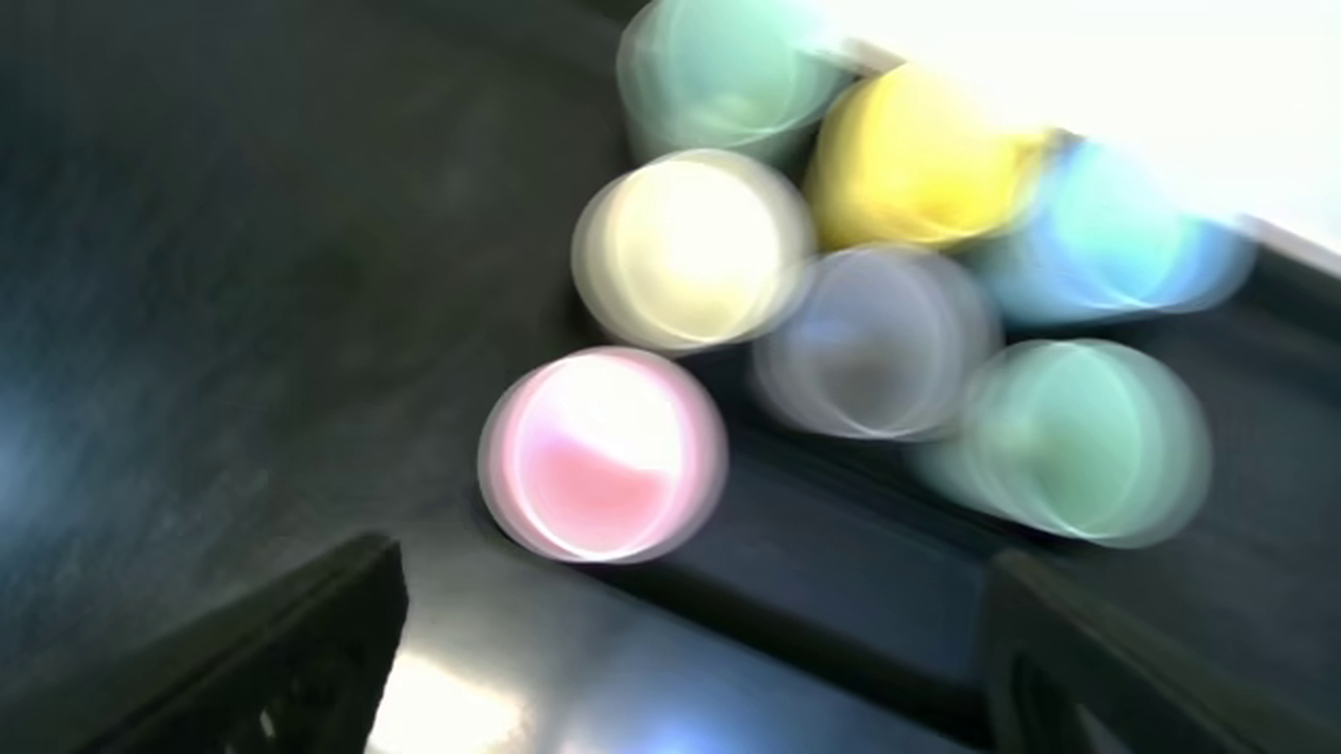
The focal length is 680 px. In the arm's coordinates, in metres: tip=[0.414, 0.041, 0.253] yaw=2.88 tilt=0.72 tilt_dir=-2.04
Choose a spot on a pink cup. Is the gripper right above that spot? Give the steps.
Pink cup: at (602, 447)
Going straight down, the gripper lands at: (596, 562)
Offset right in the image ≈ -0.003 m
Offset up in the image ≈ 0.044 m
Image right, in the arm's axes = (cos(yaw), sin(yaw)) = (cos(2.88), sin(2.88)) = (-0.966, 0.259)
Image up, in the arm's axes = (-sin(yaw), cos(yaw)) = (-0.259, -0.966)
Move = offset right × image right + offset up × image up = -0.003 × (-0.966, 0.259) + 0.044 × (-0.259, -0.966) = (-0.008, -0.043) m
Goal = tip + move = (0.414, 0.041) + (-0.008, -0.043) = (0.406, -0.002) m
Distance to move = √((-0.008)² + (-0.043)²) = 0.044 m
Lined up (within 0.02 m)? 0.044 ≥ 0.02, so no
